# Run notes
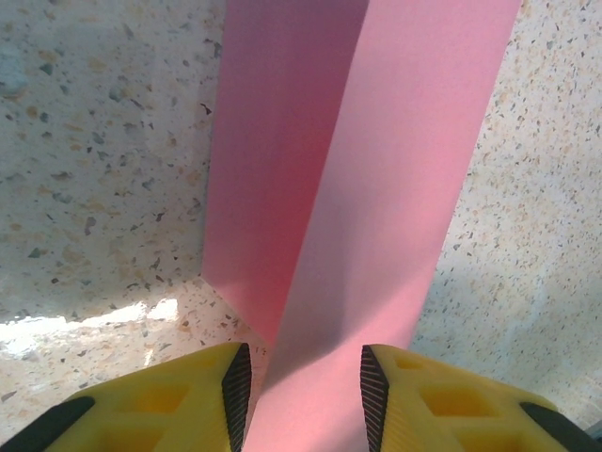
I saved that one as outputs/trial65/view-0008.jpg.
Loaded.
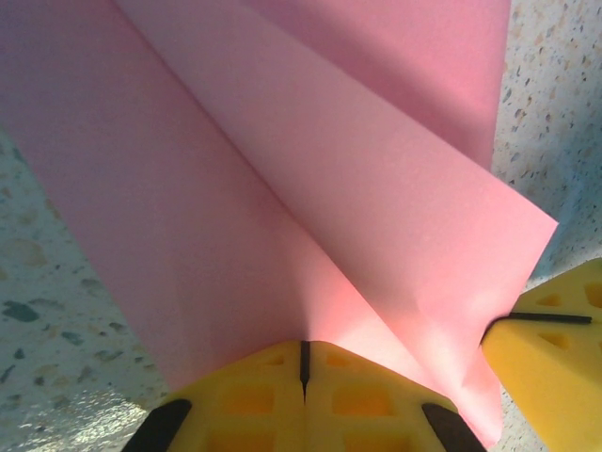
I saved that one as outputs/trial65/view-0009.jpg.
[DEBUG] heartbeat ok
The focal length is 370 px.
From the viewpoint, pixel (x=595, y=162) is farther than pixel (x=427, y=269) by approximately 4.5 centimetres.
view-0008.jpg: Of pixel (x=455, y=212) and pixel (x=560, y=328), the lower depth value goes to pixel (x=455, y=212).
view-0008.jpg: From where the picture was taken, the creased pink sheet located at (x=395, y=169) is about 9.8 centimetres away.
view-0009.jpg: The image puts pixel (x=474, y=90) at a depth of 8.5 centimetres.
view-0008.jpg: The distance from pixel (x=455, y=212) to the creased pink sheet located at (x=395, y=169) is 7.6 centimetres.
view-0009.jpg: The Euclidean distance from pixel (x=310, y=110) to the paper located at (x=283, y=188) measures 1.5 centimetres.
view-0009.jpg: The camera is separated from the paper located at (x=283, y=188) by 7.0 centimetres.
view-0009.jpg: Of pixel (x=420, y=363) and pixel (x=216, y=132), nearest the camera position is pixel (x=216, y=132).
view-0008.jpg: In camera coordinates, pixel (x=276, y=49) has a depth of 8.4 centimetres.
